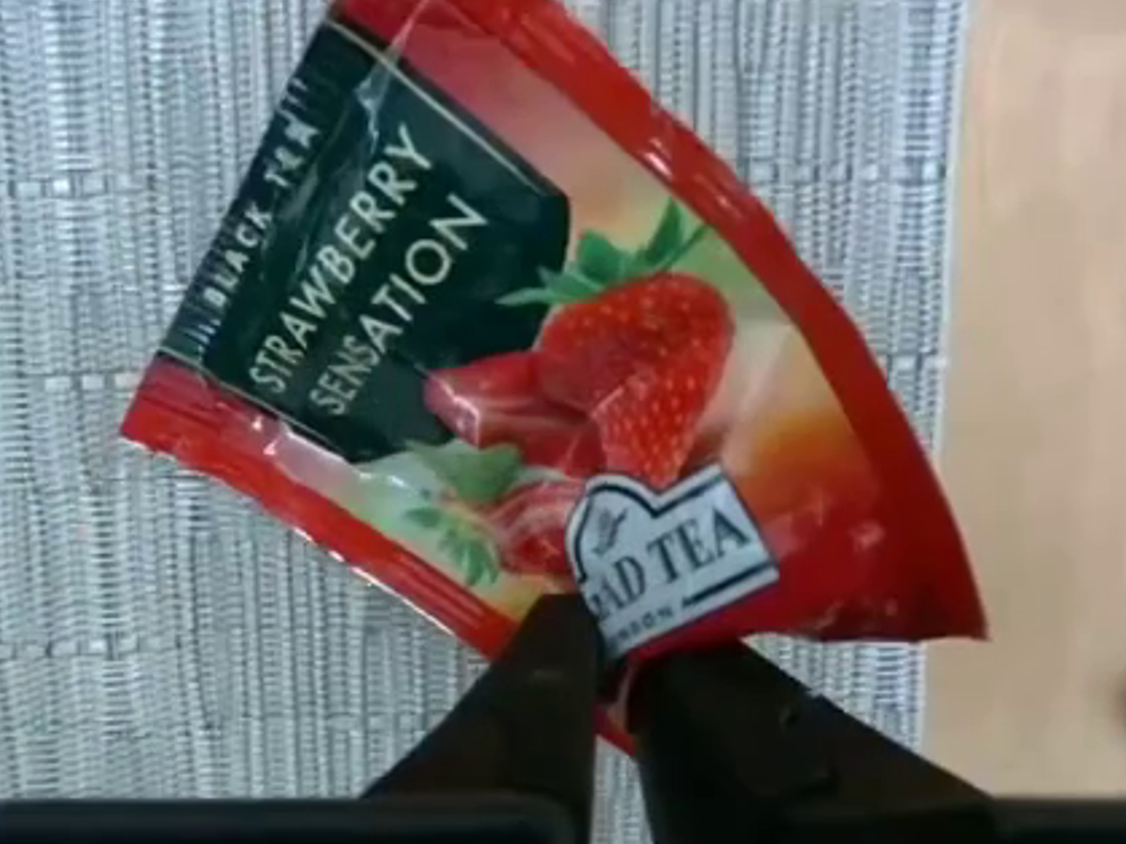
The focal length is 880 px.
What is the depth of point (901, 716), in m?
0.113
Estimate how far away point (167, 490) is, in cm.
10.5
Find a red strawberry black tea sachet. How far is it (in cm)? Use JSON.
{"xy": [511, 361], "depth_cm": 9.3}
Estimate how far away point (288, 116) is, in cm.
9.4
